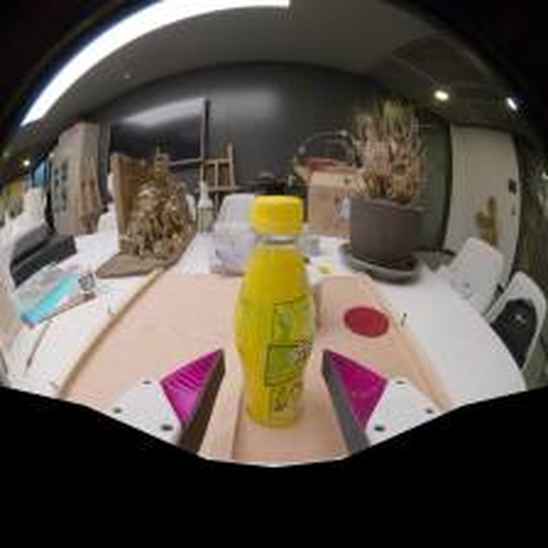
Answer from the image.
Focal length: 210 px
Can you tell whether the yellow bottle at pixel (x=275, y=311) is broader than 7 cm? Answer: No.
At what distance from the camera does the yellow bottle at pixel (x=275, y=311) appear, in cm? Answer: 12.8 cm.
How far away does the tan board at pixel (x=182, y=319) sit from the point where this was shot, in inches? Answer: 14.5 in.
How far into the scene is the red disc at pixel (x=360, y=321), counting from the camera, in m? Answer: 0.364 m.
